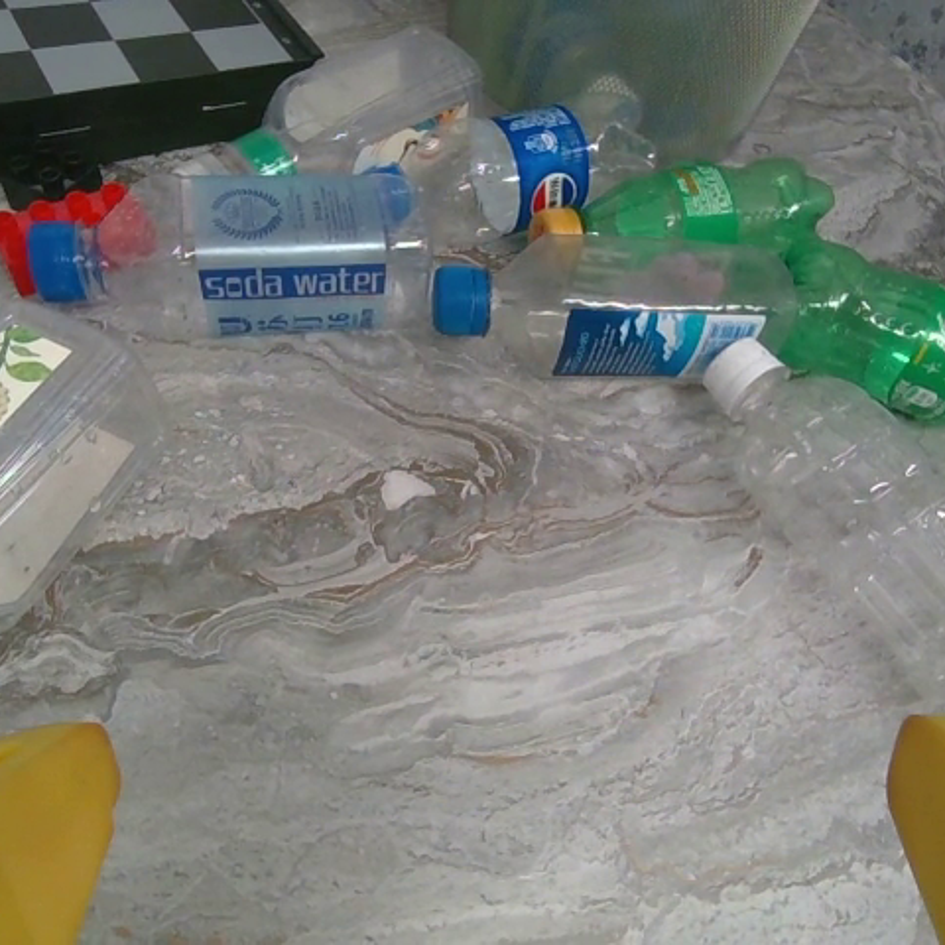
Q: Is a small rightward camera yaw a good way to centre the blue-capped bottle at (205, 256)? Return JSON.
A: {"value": "no"}
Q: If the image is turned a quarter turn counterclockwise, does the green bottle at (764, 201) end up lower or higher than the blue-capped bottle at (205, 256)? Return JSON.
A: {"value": "higher"}
